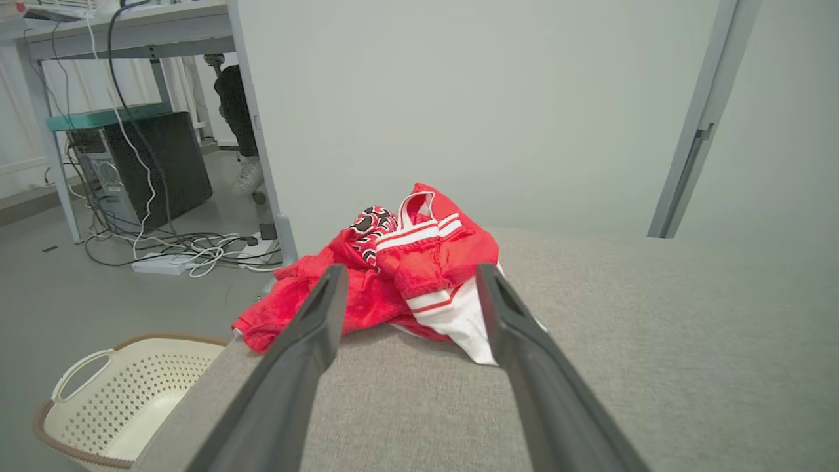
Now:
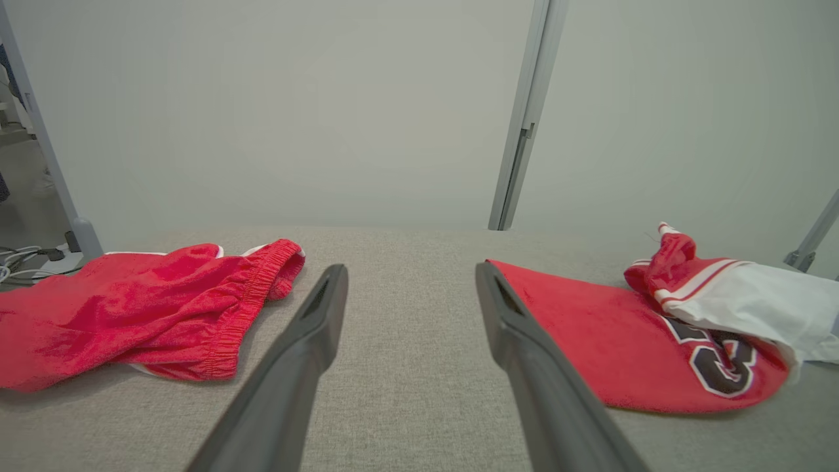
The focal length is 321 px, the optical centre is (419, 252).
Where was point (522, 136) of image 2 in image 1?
[697, 137]
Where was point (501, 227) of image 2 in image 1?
[663, 234]
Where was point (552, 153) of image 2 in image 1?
[734, 156]
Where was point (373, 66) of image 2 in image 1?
[537, 75]
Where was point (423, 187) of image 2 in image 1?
[576, 192]
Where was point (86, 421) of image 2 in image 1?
[375, 363]
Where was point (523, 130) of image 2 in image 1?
[699, 131]
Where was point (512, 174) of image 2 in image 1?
[681, 179]
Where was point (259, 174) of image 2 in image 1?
[422, 179]
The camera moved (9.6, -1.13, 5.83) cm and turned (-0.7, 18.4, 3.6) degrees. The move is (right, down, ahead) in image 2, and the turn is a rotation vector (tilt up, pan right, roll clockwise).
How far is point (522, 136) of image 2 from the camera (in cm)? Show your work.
Same point in image 1: (697, 137)
Lens distortion: too large to triangulate
Depth by eye: about 75.2 cm
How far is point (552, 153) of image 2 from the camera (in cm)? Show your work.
Same point in image 1: (734, 156)
Lens distortion: too large to triangulate
Depth by eye: about 77.3 cm
